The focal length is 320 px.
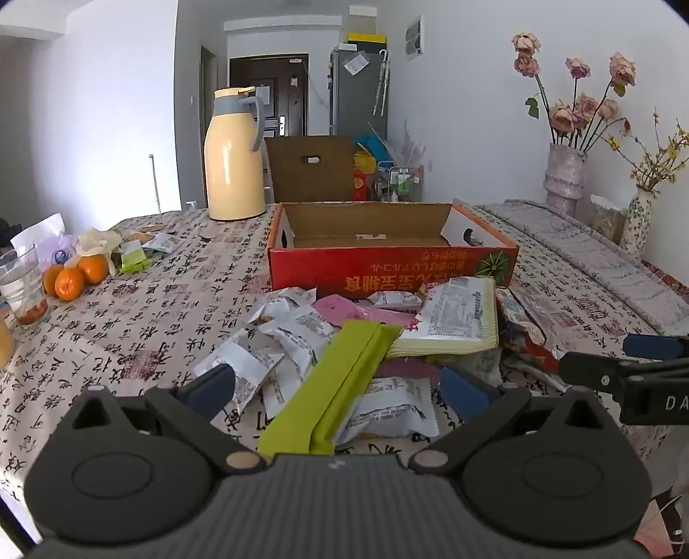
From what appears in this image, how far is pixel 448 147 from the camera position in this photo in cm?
171.5

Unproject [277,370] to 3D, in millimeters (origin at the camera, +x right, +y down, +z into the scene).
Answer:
(-50, 68, 253)

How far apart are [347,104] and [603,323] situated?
3.106 meters

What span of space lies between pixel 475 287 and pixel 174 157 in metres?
2.854

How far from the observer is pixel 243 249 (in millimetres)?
535

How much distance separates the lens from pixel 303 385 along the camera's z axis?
218 millimetres

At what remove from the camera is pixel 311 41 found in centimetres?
370.9

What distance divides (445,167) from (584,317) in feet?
5.440

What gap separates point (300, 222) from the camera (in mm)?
562

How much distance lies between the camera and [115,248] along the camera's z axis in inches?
18.17

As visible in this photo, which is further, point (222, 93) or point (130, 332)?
point (222, 93)

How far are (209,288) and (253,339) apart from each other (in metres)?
0.188

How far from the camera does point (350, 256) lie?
1.183 feet

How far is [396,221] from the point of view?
57.9cm

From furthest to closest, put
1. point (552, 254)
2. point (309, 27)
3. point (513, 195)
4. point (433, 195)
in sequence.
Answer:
1. point (309, 27)
2. point (433, 195)
3. point (513, 195)
4. point (552, 254)

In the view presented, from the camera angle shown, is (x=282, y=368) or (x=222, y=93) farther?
(x=222, y=93)

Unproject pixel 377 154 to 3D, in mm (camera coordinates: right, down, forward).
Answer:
(343, -1176, 2662)

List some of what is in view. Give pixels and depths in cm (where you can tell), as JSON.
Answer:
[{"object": "yellow thermos", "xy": [235, 155], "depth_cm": 63.2}, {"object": "glass", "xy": [22, 284]}, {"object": "long green packet", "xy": [340, 387], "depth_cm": 21.1}, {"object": "yellow-edged printed bag", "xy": [457, 318], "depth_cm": 25.7}, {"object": "open red cardboard box", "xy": [388, 269], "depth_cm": 37.3}]
